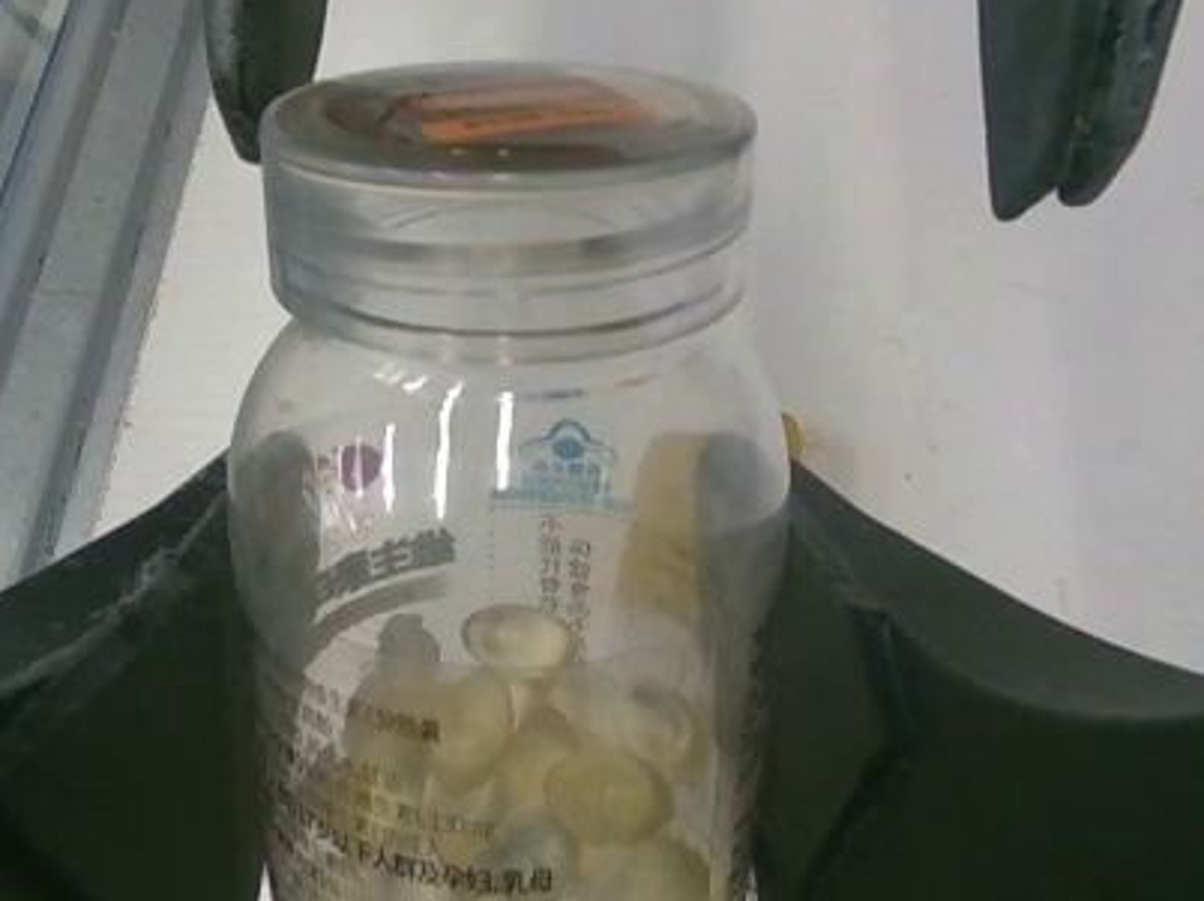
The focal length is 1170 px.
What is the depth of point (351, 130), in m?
0.086
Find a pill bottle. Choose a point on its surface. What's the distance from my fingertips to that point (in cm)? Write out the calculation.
Where the fingertips would meet: pixel (511, 449), depth: about 14.9 cm
Pill bottle: pixel (513, 474), depth: about 8.6 cm
Forward = object depth - fingertip depth = 8.6 - 14.9 = -6.3 cm
Right of the fingertips: about 0.1 cm
Down from the fingertips: about -0.6 cm
Distance = sqrt(forward^2 + right^2 + down^2) = sqrt((-6.3)^2 + 0.1^2 + (-0.6)^2) = 6.3 cm
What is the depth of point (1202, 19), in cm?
40.9
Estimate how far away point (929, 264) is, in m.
0.364
